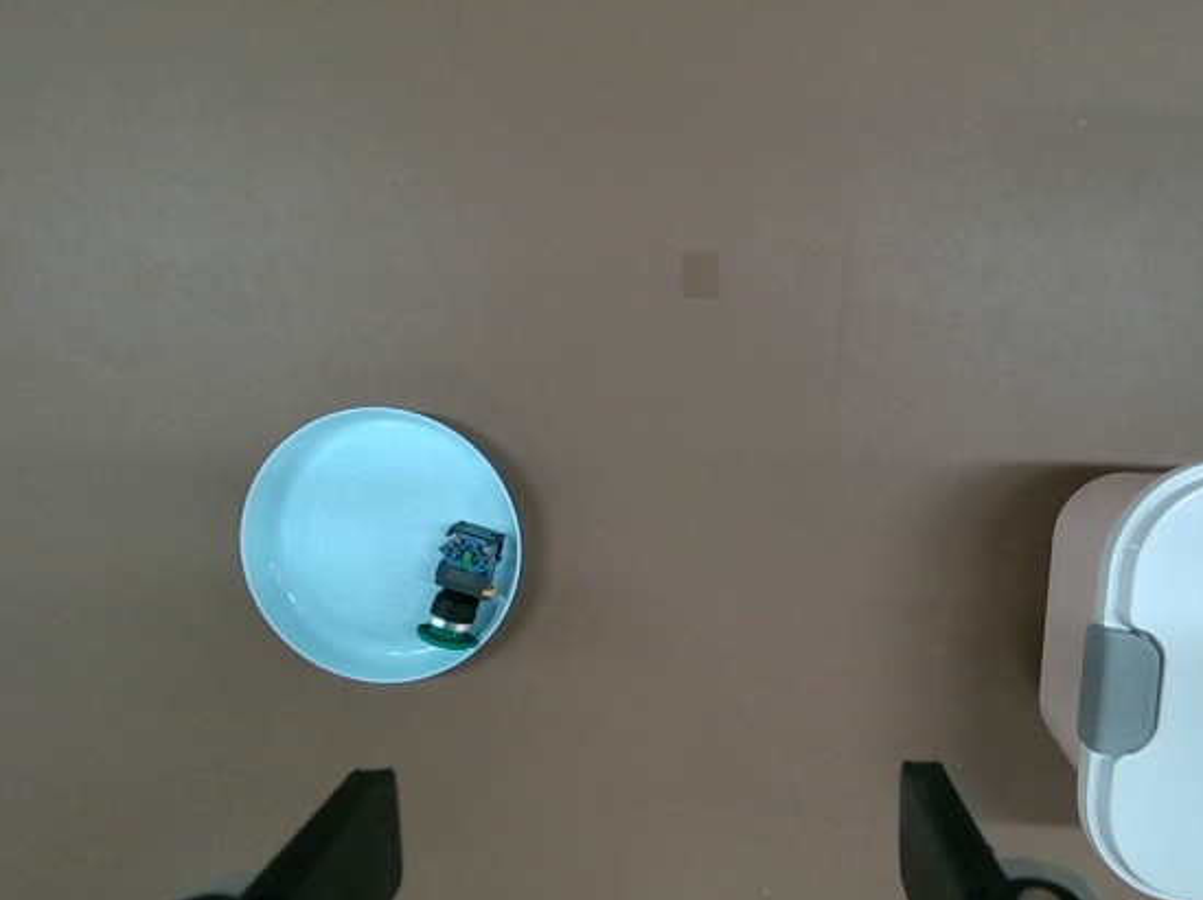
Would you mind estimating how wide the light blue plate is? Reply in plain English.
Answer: Somewhere near 7.3 inches.
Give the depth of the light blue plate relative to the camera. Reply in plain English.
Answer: The camera is 22.5 inches from the light blue plate.
